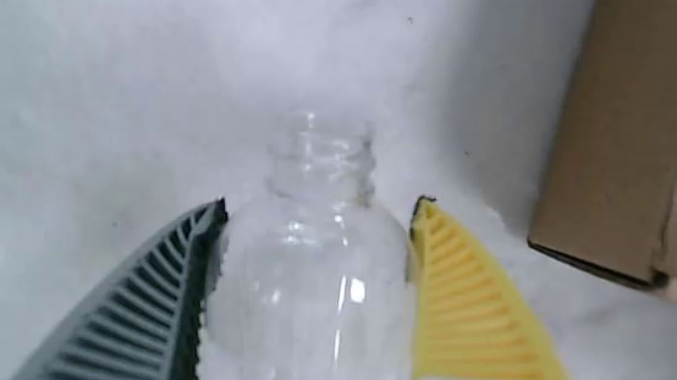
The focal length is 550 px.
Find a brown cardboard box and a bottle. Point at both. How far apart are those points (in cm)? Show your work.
Brown cardboard box: pixel (605, 218), depth ≈ 12.6 cm
Bottle: pixel (312, 302), depth ≈ 11.1 cm
Difference in the image plane ≈ 6.9 cm
Depth difference = 12.6 − 11.1 = 1.5 cm
Distance = √(difference in the image plane² + depth difference²) = √(6.9² + 1.5²) = 7.1 cm
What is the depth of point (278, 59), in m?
0.157
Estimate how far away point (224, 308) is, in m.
0.112
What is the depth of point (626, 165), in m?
0.123
